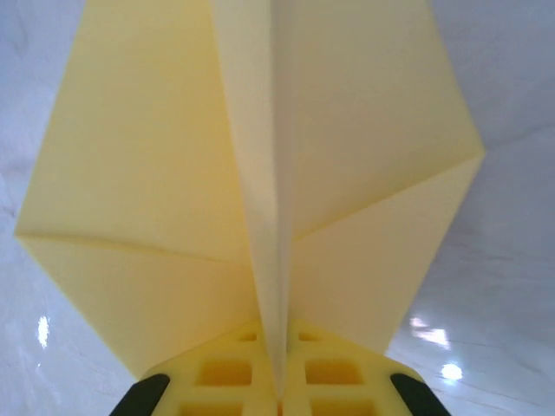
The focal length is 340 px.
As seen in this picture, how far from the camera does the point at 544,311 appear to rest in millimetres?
90

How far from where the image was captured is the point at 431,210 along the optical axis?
0.091 meters

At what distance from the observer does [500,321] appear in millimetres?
94

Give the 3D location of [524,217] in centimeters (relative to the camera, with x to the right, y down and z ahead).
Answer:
(6.4, 0.2, 8.7)

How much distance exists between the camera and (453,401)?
4.08 inches

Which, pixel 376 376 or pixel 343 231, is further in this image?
pixel 343 231

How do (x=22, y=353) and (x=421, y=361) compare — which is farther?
(x=22, y=353)

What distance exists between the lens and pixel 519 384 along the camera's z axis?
96 mm

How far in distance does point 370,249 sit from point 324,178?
24mm

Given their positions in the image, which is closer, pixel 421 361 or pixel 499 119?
pixel 499 119

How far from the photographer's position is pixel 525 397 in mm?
97

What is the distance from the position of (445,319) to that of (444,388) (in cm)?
2.3

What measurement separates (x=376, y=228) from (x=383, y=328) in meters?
0.032

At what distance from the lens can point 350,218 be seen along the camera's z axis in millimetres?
94

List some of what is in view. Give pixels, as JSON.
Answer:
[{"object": "wings", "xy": [156, 173]}]

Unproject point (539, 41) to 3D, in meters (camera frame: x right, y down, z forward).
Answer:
(0.061, -0.039, 0.078)

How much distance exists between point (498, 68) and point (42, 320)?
0.199m

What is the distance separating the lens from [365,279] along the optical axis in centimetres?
9.8
